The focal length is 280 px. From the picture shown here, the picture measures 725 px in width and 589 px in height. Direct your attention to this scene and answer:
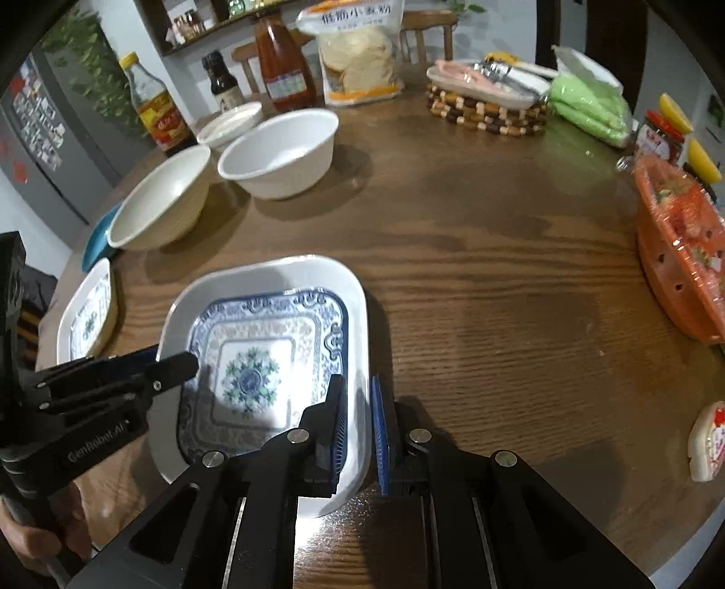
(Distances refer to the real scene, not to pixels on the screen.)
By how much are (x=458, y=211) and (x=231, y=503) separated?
8.11 inches

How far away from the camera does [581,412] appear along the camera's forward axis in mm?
107

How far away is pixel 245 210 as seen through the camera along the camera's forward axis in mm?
228

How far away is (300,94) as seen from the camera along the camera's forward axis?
302 mm

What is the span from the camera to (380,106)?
0.293 metres

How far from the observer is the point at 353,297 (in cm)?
14.9

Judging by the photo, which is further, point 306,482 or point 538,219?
point 538,219

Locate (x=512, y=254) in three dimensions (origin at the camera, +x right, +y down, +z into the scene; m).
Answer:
(0.098, -0.035, 0.159)

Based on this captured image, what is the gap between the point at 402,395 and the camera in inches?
5.26

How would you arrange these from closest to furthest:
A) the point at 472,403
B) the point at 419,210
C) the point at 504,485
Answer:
the point at 504,485
the point at 472,403
the point at 419,210

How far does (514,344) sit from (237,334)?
0.536 feet

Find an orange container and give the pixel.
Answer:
[680, 253]

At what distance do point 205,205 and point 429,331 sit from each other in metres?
0.255

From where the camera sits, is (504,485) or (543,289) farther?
(543,289)

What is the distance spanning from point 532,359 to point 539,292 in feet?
0.143

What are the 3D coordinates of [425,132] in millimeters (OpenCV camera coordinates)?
(68, -184, 244)

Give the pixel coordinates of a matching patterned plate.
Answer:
[89, 317]

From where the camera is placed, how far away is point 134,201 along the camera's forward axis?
0.220 meters

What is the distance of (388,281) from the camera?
0.543 ft
